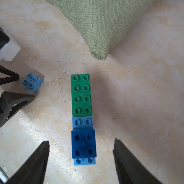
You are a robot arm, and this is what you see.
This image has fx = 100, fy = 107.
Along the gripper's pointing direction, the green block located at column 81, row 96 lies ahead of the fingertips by 8.4 centimetres.
